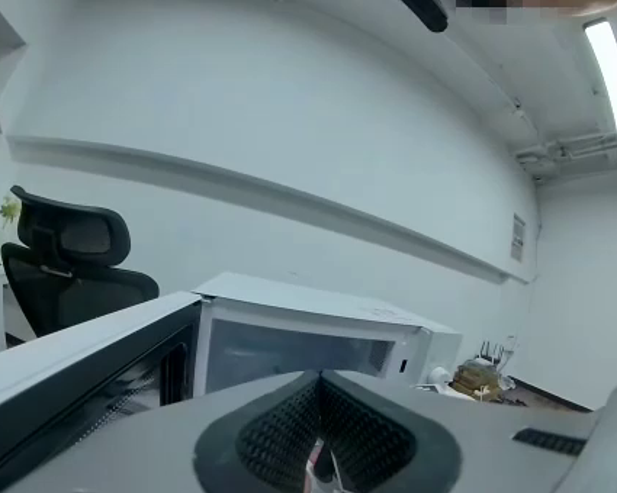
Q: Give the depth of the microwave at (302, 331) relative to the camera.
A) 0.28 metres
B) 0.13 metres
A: A
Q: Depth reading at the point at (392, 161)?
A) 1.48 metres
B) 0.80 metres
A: A
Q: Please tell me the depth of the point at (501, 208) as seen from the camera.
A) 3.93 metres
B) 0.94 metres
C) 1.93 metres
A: C
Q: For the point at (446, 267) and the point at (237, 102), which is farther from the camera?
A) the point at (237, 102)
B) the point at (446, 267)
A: B
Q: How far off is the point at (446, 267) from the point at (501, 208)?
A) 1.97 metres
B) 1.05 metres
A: B
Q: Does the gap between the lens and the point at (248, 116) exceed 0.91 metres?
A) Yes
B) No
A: A
